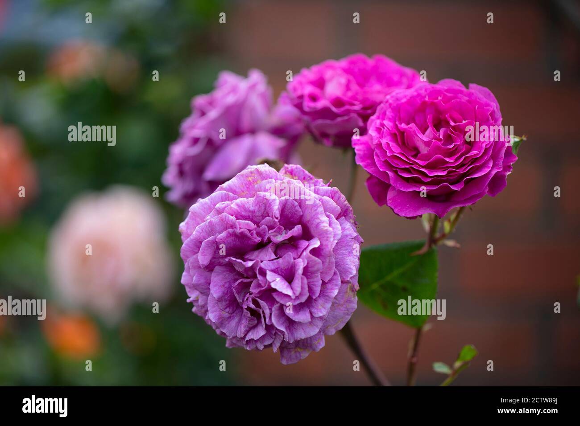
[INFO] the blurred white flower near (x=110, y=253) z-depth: 27.1 inches
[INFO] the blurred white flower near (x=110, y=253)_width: 3.9 inches
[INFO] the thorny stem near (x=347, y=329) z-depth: 16.0 inches
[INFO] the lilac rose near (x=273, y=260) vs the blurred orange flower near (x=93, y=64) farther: The blurred orange flower
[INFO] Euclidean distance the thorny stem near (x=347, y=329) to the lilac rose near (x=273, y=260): 2.5 inches
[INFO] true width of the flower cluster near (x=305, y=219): 5.9 inches
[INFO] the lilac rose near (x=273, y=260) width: 3.2 inches
